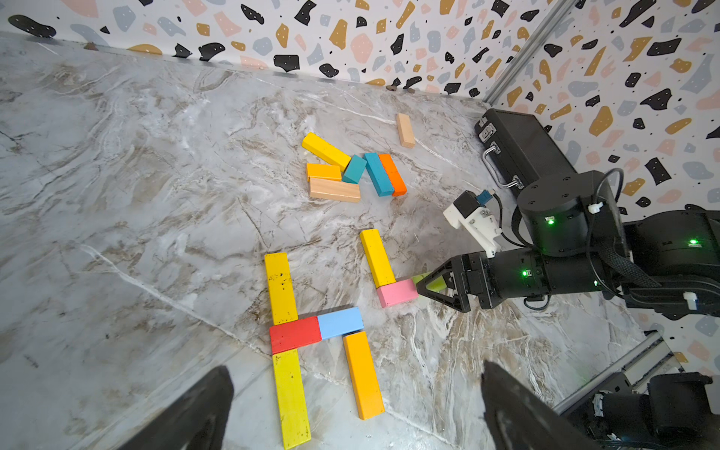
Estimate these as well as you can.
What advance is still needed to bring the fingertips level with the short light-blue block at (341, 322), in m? 0.186m
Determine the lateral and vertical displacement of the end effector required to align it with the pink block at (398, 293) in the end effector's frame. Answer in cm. right: 6.6cm; down: 15.9cm
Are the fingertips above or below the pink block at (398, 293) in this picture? below
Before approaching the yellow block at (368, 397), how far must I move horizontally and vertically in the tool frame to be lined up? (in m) right: 0.016m; down: 0.215m
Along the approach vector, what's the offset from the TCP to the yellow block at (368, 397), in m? 0.127m
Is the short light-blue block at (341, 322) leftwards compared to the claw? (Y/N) Y
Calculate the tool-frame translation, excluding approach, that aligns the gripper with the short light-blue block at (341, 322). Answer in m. left: 0.018m; down: 0.161m
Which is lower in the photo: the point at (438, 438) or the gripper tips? the point at (438, 438)
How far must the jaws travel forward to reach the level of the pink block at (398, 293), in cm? 24.1cm
